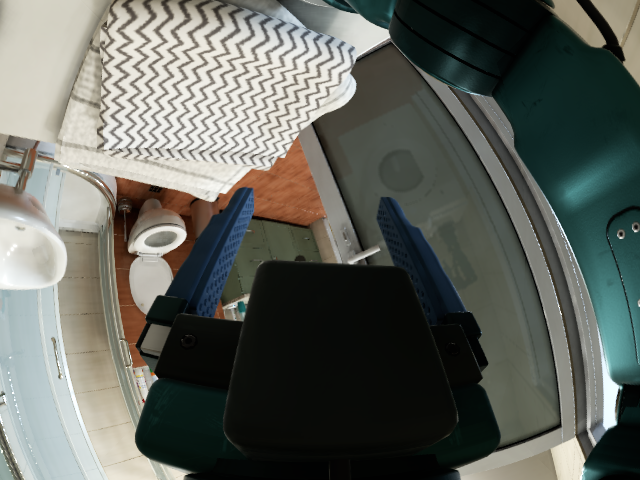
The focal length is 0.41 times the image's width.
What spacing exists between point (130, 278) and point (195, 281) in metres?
1.860

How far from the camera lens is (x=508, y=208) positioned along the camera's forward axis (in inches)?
28.15

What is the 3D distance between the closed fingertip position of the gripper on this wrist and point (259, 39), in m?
0.164

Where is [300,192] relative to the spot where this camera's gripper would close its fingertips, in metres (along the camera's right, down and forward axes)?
(-0.187, -0.437, 2.342)

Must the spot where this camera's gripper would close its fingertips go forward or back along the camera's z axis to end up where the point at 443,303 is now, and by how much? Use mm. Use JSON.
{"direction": "back", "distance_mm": 80}

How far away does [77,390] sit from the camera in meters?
0.964

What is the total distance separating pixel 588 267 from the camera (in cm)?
7.0

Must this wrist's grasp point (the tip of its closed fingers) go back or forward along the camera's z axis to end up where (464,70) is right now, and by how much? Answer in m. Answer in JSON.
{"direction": "back", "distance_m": 0.085}

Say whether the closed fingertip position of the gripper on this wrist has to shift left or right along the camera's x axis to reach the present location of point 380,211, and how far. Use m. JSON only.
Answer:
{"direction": "right", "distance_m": 0.040}

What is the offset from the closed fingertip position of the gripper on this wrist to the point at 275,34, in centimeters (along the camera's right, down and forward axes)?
(-3.8, -16.3, 1.8)

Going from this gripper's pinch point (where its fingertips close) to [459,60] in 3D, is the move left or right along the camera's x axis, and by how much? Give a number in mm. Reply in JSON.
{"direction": "right", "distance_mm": 60}

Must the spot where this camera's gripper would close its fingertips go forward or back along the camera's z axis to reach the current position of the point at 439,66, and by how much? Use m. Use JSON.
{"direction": "back", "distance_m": 0.080}

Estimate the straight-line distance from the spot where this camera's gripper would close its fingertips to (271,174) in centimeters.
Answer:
198.5

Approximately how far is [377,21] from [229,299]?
2.272m

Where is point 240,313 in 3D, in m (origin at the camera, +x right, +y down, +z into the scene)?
(-0.746, 0.690, 2.318)

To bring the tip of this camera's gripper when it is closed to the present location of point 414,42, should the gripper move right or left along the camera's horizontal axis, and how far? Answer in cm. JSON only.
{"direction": "right", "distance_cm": 4.3}

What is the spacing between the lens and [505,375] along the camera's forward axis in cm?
66.4

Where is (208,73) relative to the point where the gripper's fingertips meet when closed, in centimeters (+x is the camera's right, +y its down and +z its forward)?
(-10.7, -13.9, 3.8)

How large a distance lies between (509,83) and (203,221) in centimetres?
208.0

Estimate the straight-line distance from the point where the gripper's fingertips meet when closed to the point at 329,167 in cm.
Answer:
93.7
